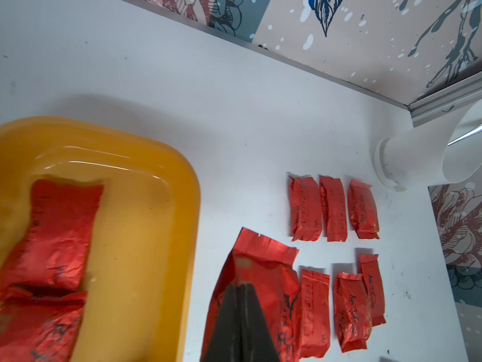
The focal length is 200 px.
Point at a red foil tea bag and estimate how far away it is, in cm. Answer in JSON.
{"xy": [353, 325], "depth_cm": 29.8}
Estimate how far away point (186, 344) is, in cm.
22.0
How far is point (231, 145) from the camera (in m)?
0.302
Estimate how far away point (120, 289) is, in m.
0.202
